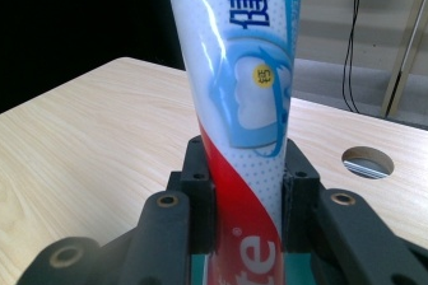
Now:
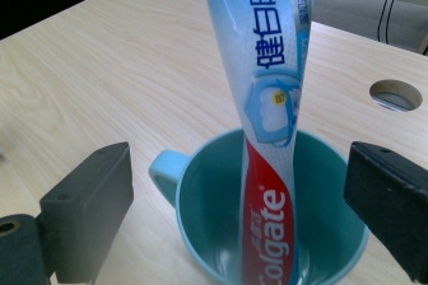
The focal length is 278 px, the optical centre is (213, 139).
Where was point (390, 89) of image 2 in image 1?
[361, 155]
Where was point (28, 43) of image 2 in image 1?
out of view
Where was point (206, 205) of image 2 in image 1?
out of view
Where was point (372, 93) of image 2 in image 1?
[345, 160]
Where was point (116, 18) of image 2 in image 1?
[89, 101]
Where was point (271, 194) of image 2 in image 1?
moved
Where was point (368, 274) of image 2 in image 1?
out of view
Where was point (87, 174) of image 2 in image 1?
on the gripper
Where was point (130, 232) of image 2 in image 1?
out of view
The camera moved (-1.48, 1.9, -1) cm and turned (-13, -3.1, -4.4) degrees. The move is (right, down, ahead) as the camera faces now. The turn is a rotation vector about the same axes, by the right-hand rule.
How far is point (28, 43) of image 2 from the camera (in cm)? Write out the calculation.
Same point in image 1: out of view, so can't triangulate
Estimated depth ≈ 46.1 cm
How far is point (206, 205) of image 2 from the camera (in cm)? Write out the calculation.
Same point in image 1: out of view, so can't triangulate
Estimated depth ≈ 17.2 cm
